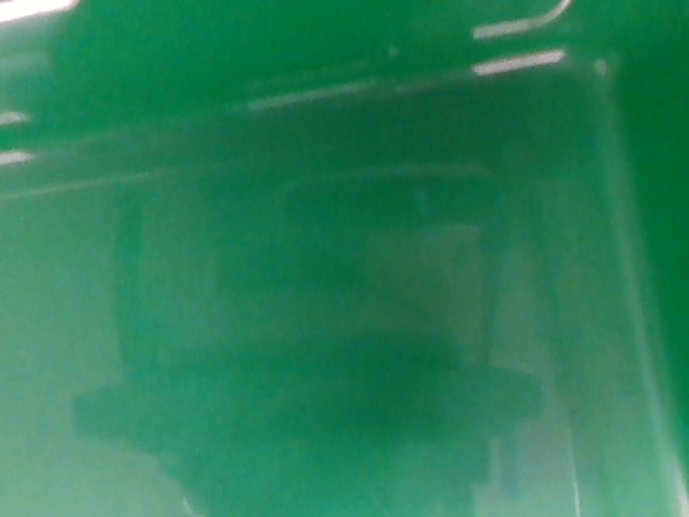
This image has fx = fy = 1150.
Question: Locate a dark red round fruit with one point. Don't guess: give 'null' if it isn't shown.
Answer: null

